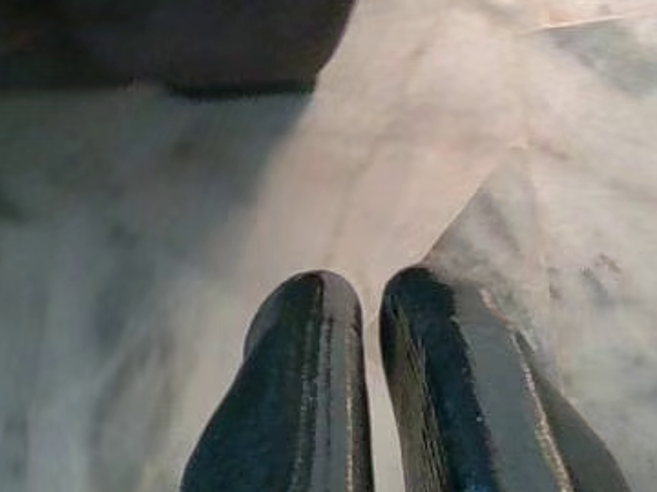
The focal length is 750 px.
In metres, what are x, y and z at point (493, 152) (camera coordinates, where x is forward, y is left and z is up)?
(0.643, -0.143, 0.082)

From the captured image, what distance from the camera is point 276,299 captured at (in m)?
0.09

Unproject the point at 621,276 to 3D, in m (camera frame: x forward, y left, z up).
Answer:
(0.618, -0.244, -0.025)

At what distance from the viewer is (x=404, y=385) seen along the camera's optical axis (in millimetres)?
82

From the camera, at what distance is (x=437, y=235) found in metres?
0.64

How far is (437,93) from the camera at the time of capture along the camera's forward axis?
65.4 cm

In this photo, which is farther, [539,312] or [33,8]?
[539,312]

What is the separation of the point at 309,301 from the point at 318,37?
1.490 ft

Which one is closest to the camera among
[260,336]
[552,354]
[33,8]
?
[260,336]

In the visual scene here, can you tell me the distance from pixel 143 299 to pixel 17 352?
0.427 ft

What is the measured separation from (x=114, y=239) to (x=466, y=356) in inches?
25.16

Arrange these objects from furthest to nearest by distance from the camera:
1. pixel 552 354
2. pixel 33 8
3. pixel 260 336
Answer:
pixel 552 354, pixel 33 8, pixel 260 336

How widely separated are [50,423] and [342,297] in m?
0.64

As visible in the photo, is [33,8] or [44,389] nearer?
[33,8]

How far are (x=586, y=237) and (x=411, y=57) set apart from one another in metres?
0.22

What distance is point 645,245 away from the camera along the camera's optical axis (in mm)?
620

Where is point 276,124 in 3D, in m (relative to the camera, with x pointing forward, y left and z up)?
(0.666, 0.047, 0.110)

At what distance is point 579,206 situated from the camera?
2.065 ft

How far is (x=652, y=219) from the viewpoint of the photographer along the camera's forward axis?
622 millimetres

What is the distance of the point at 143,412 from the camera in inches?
25.38

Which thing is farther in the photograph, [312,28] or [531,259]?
[531,259]

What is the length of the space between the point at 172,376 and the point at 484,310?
596mm

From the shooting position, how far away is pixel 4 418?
2.176ft
